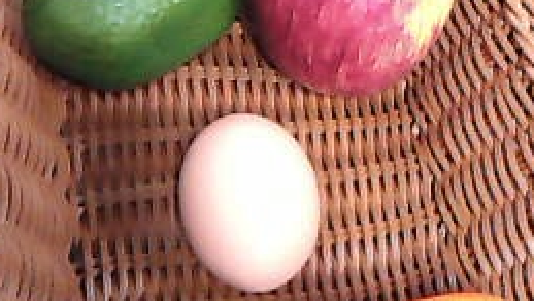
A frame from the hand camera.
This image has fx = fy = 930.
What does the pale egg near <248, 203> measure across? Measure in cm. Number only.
4
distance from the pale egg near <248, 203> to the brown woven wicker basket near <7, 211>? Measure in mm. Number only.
68
